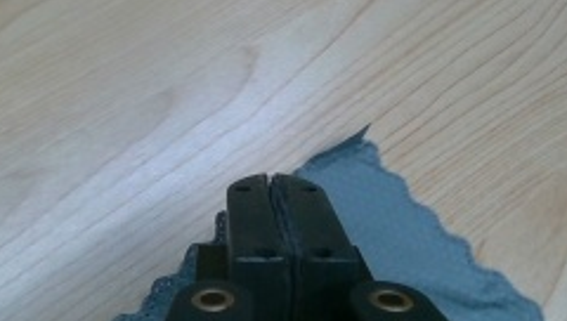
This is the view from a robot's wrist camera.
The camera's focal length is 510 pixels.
the spot at x=55, y=305 distance from lens (centimeters) = 13
the cloth at pixel x=440, y=253 distance from lens (centimeters) = 16
the spot at x=440, y=197 distance from lens (centimeters) = 17
